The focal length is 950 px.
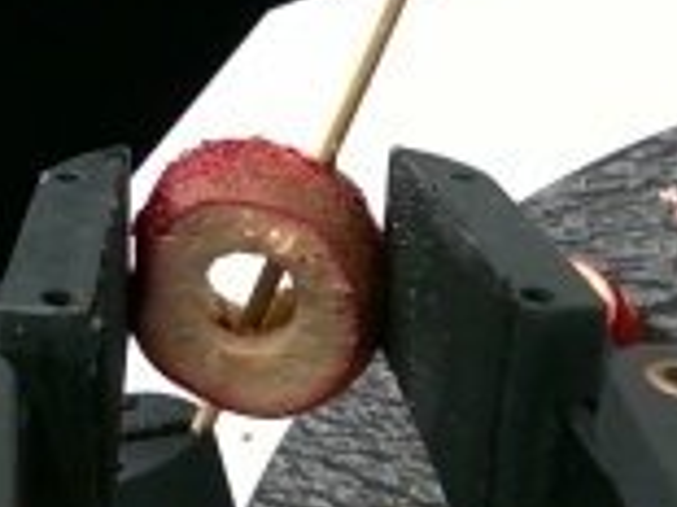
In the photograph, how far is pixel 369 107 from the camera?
1.388ft

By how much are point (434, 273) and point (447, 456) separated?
0.017 meters

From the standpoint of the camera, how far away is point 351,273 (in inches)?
4.20

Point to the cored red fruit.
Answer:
[255,273]

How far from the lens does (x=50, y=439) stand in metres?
0.074

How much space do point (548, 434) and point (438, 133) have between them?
29.1cm

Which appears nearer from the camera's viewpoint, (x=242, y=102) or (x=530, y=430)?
(x=530, y=430)

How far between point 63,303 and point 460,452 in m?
0.038

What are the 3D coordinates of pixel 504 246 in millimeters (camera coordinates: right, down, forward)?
(14, -1, 87)

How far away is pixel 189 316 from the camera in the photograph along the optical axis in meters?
0.109

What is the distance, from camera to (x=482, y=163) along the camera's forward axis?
0.331m

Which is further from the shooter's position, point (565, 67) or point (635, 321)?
point (565, 67)

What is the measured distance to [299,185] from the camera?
0.353ft

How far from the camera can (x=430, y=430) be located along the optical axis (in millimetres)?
97

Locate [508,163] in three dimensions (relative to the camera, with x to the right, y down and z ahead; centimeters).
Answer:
(5.4, -3.0, 32.1)

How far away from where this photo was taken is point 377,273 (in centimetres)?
11.4

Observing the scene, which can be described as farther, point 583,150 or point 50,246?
point 583,150

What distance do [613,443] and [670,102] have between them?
0.778 feet
